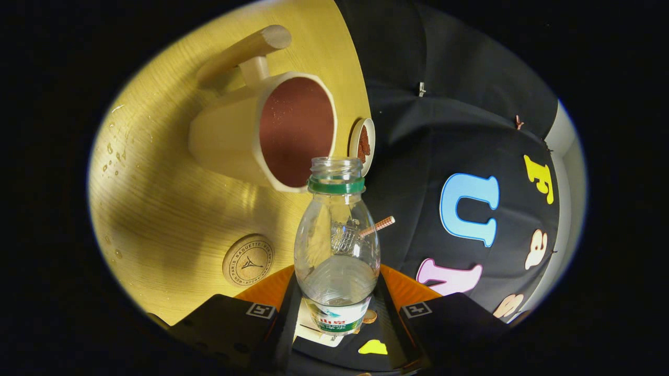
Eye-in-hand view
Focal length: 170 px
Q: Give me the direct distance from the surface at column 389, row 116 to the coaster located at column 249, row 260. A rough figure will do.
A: 97 cm or so.
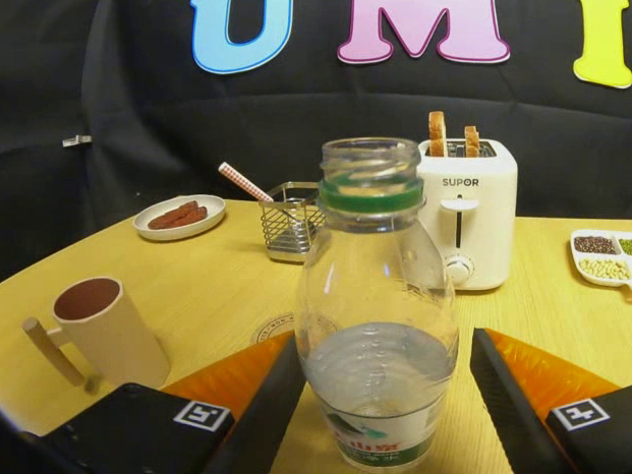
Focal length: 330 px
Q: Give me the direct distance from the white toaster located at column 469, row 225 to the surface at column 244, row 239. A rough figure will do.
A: 37 cm or so.
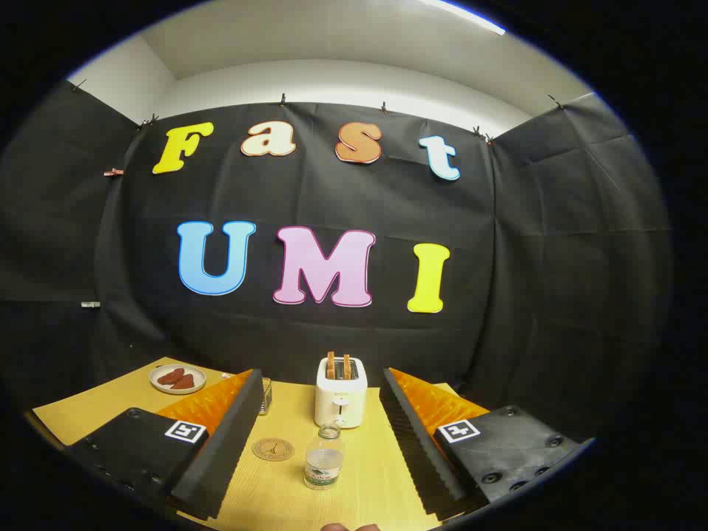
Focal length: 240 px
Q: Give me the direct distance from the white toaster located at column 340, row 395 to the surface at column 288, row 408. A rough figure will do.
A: 20 cm or so.
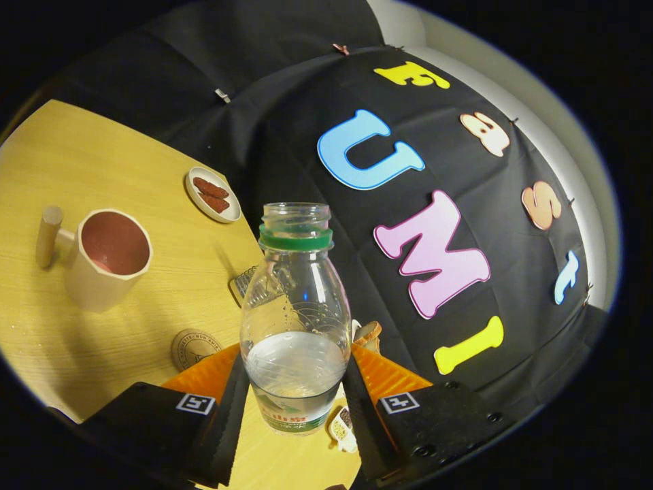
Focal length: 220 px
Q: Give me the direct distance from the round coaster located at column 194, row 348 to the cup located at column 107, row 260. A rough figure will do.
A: 17 cm or so.
